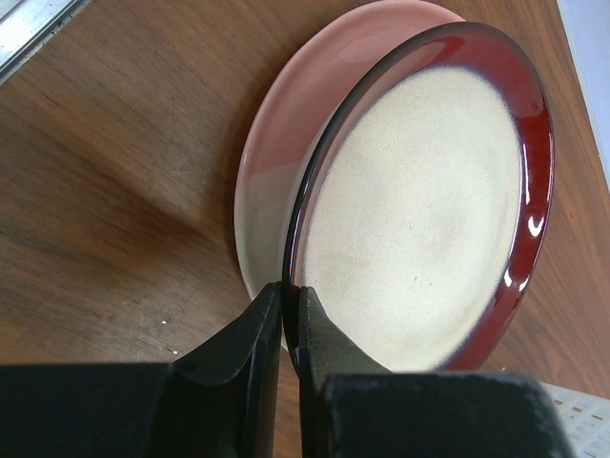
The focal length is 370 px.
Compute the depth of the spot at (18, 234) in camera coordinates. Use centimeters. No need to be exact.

Estimated at 13 centimeters.

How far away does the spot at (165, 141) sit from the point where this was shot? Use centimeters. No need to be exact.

Estimated at 15 centimeters.

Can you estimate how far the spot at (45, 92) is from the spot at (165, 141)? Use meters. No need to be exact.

Close to 0.04 meters.

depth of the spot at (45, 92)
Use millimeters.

The camera is 130 millimeters from the spot at (45, 92).

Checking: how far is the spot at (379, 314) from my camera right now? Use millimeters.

I'd estimate 212 millimeters.

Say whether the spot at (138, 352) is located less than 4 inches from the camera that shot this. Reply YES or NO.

NO

